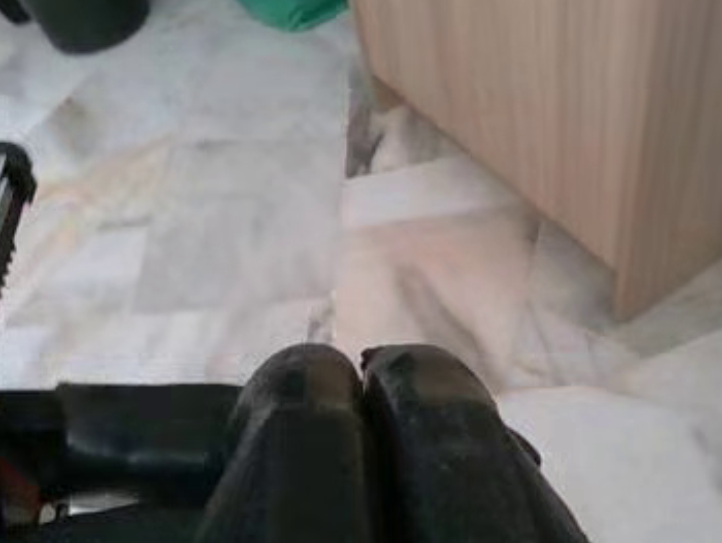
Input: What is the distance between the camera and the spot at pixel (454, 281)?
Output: 112.9 cm
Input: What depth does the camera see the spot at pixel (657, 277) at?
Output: 100.6 cm
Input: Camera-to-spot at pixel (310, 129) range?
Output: 137.5 cm
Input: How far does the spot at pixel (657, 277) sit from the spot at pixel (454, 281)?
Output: 25.9 cm
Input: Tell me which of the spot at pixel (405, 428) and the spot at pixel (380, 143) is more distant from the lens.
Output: the spot at pixel (380, 143)
